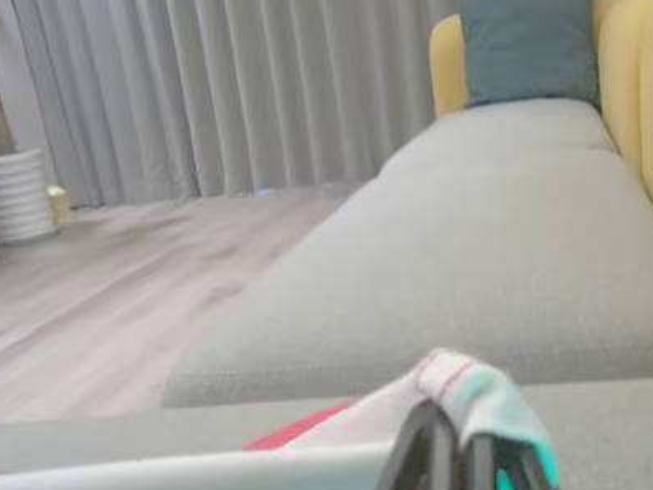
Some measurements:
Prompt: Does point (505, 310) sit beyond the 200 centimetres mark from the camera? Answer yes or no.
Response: No.

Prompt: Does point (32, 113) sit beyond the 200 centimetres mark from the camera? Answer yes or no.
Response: Yes.

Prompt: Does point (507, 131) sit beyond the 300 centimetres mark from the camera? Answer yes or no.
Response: No.

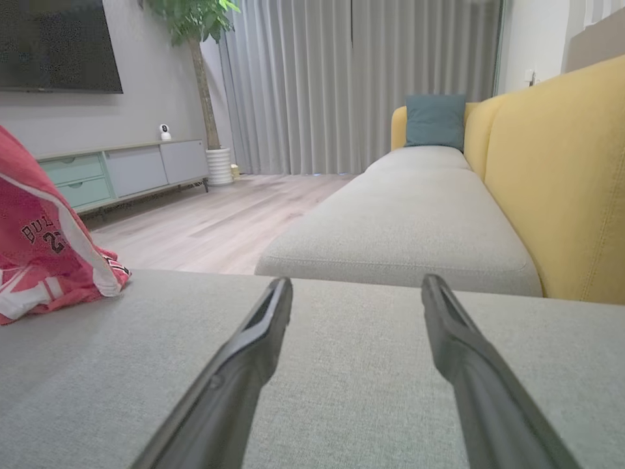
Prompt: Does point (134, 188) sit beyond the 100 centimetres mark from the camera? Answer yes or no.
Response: Yes.

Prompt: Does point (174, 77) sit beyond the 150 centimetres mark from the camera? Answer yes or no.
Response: Yes.

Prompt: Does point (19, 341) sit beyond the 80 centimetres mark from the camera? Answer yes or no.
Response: No.

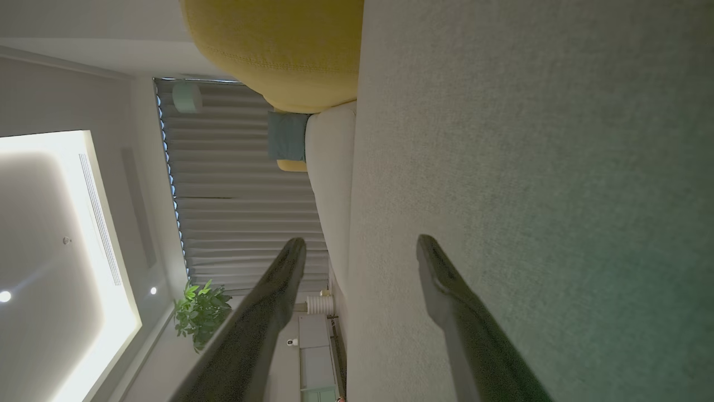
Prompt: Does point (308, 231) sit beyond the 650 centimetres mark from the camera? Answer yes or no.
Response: No.

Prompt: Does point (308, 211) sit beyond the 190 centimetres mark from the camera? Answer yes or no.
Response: Yes.

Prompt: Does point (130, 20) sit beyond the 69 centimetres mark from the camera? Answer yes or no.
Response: Yes.

